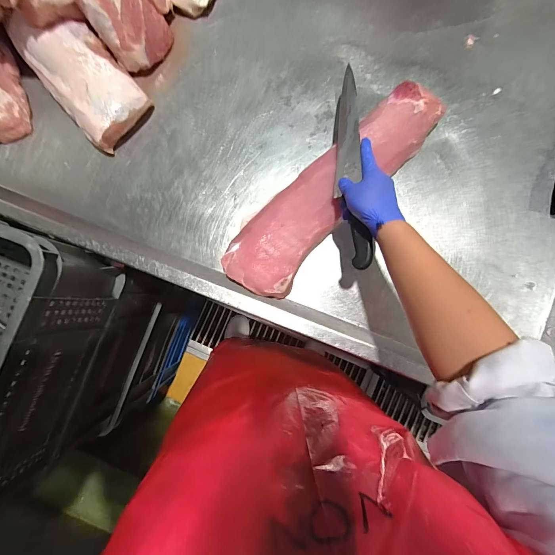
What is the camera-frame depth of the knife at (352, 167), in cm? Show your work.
Opposite edges: (346, 68), (369, 266)
True size across the view ≈ 32.8 cm
Size in the image = sqrt((369 - 346)^2 + (266 - 68)^2) = 199 px
Focal length ≈ 310 px
Depth = focal length * true size / size in the image = 310 * 32.8 / 199 = 51.1 cm
